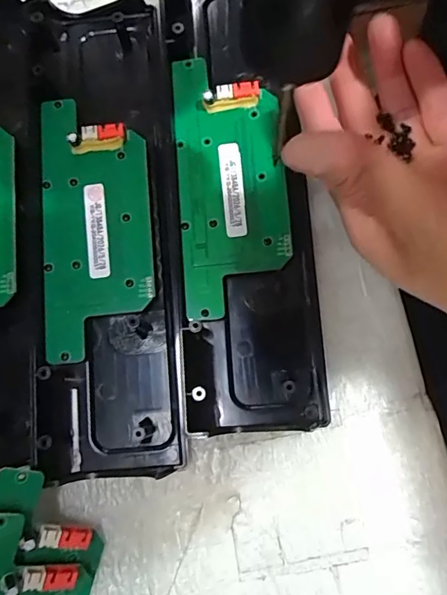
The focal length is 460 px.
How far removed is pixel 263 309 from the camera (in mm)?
226

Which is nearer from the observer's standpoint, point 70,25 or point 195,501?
point 195,501

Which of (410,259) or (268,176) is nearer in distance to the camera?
(410,259)

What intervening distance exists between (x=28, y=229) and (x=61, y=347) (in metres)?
0.063

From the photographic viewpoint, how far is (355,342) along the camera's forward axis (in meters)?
0.227

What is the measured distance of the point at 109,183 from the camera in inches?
9.31

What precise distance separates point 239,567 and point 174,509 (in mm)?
40

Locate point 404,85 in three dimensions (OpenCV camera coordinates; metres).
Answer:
(0.077, -0.090, 0.198)

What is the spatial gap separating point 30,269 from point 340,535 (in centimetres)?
19.6

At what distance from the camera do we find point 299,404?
21.7 centimetres

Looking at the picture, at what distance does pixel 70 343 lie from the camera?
0.729 feet

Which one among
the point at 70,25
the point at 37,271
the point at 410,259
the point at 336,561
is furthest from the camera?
the point at 70,25

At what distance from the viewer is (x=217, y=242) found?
0.747ft

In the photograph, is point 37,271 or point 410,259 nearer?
point 410,259

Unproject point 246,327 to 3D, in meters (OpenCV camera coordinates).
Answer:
(0.011, 0.015, 0.226)

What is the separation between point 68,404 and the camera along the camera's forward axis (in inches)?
8.74

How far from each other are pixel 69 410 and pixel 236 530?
98mm

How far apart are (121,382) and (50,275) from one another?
0.209 ft

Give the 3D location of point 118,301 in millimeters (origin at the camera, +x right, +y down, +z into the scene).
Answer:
(-52, 2, 225)

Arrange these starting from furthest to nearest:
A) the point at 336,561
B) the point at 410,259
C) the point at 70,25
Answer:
the point at 70,25 > the point at 336,561 > the point at 410,259

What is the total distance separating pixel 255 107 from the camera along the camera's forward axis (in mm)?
238

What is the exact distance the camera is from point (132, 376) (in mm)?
226
